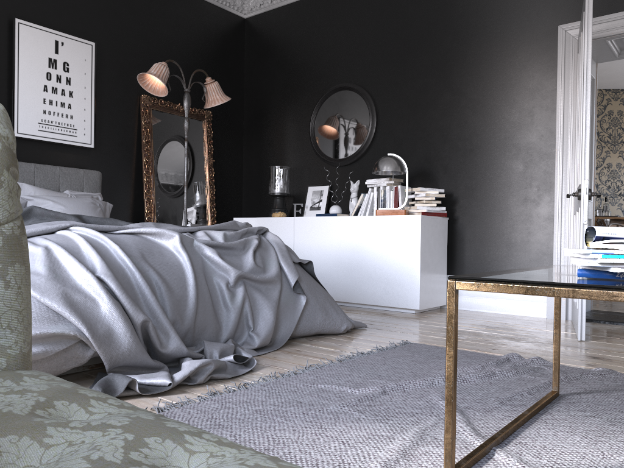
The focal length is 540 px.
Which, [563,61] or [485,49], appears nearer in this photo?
[563,61]

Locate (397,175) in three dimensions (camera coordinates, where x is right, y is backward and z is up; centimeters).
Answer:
(89, -566, 72)

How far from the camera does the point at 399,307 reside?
4.90 meters

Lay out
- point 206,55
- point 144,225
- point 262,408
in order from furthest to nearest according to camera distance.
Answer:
1. point 206,55
2. point 144,225
3. point 262,408

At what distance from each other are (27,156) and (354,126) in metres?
3.28

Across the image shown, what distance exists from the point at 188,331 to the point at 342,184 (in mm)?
3611

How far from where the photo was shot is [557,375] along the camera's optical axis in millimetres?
2289

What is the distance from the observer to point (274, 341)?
3301 millimetres

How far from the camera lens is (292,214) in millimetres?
6563

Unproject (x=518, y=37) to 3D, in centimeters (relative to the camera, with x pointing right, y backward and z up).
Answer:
(187, -489, 187)

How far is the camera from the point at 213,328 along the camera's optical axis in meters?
2.97

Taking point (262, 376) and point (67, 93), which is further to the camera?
point (67, 93)

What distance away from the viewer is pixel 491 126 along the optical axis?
198 inches

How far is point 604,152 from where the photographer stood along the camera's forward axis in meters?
11.4

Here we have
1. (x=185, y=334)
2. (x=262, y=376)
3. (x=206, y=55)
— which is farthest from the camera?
(x=206, y=55)

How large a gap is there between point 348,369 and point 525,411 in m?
0.93

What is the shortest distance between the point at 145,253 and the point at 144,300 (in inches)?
13.6

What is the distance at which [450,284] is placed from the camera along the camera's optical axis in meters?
1.45

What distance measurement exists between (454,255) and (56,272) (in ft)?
12.5

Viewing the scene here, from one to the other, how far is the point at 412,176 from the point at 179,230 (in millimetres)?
2945

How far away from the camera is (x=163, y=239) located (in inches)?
120

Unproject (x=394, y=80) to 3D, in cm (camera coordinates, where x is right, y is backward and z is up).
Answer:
(87, -568, 173)
